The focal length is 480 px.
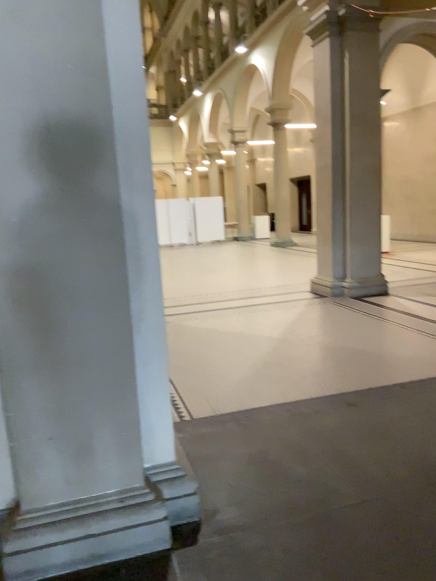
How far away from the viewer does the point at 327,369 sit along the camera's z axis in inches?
172

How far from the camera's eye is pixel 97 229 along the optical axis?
205 centimetres

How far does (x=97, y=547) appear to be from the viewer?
2145 millimetres

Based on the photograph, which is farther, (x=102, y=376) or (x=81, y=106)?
(x=102, y=376)

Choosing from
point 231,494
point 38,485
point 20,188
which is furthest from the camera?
point 231,494

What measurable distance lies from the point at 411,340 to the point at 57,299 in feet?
13.1

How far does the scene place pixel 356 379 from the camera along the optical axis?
412cm

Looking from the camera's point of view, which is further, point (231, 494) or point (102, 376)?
point (231, 494)

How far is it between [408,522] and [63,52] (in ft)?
8.48

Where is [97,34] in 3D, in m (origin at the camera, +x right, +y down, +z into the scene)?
(-0.48, -1.01, 1.95)

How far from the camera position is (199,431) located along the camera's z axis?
3352 mm

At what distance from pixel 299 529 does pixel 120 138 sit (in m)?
1.99

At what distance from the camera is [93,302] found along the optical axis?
208 cm

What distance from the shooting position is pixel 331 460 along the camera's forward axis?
2.87 m

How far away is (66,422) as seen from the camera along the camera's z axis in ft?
6.97

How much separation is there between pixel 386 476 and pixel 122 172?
214 cm

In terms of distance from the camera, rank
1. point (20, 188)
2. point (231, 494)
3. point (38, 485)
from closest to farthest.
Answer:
point (20, 188) → point (38, 485) → point (231, 494)

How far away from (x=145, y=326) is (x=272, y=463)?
1.24m

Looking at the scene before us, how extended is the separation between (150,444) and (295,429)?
4.21 feet

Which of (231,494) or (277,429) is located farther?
(277,429)

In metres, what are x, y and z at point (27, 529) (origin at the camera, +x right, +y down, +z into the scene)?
(-0.82, 1.06, 2.09)

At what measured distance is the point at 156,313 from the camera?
7.84ft

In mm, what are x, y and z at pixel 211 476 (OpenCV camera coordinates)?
(-34, 1109, 2783)
